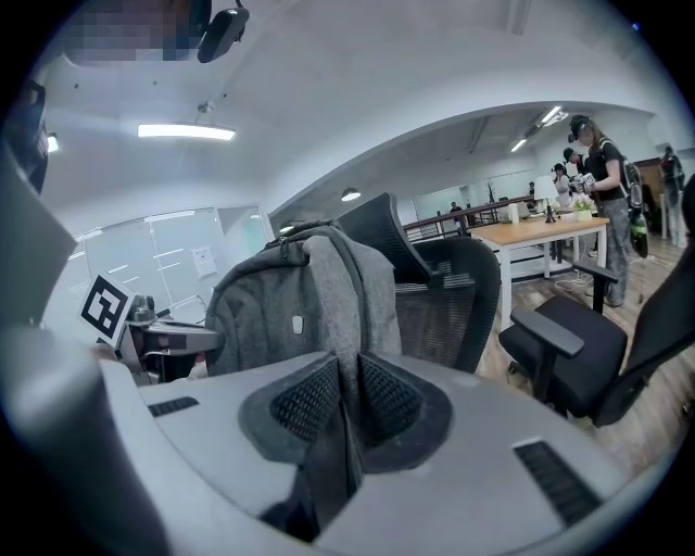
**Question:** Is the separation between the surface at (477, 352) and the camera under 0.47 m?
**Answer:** yep

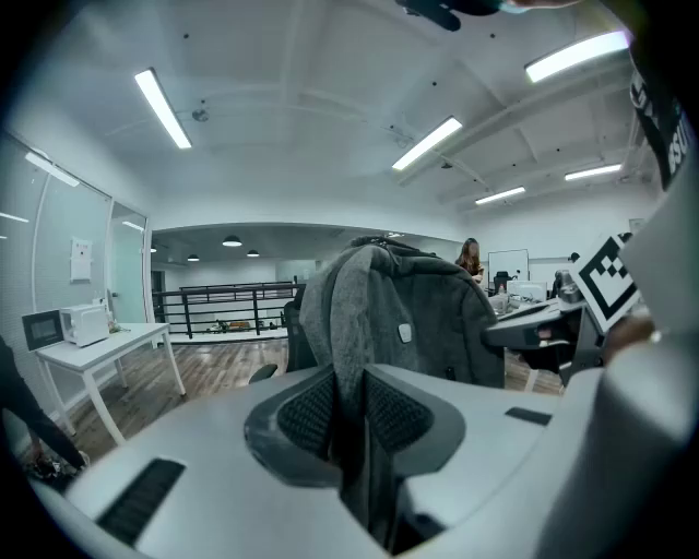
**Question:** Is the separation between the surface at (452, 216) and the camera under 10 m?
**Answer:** yep

